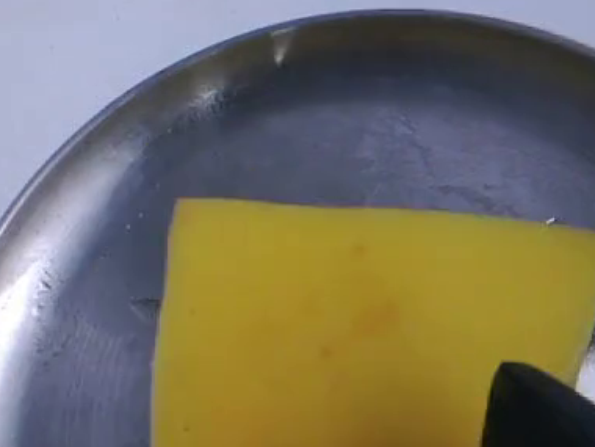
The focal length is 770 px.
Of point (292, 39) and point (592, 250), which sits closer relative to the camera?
point (592, 250)

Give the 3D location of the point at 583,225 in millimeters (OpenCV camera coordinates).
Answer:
(82, 1, 234)

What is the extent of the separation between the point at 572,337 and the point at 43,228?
0.578 feet

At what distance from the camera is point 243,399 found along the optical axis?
176mm

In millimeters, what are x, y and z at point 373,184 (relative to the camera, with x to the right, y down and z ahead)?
(24, -13, 252)

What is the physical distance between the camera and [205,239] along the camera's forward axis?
193mm

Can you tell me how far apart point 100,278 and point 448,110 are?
0.127 metres

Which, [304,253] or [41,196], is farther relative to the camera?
[41,196]

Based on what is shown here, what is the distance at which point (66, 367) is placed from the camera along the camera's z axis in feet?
0.819

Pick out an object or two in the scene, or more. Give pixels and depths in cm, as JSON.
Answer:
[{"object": "silver plate", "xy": [85, 320], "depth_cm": 25.5}, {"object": "yellow sponge", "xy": [349, 430], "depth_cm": 16.9}]

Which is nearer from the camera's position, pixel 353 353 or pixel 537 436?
pixel 537 436

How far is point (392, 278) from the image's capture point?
0.588ft

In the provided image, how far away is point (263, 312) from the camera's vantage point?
0.182 meters

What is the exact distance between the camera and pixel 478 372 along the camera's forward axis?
0.554 ft

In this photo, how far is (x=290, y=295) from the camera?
183 mm

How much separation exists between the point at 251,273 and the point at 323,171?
0.078 metres

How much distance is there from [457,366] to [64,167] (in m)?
0.160

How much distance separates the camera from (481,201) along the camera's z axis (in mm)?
243
